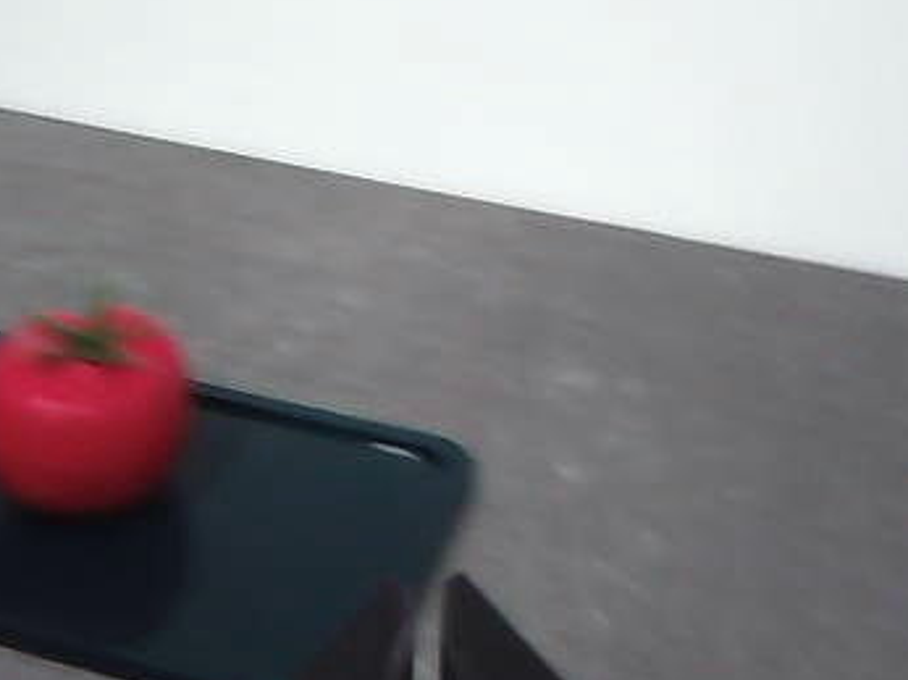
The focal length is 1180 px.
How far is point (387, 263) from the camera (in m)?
0.660
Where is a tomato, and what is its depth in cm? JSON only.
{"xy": [74, 395], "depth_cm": 41.2}
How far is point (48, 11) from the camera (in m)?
0.779
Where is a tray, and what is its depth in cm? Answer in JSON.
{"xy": [203, 592], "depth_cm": 41.4}
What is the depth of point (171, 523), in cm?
44.6
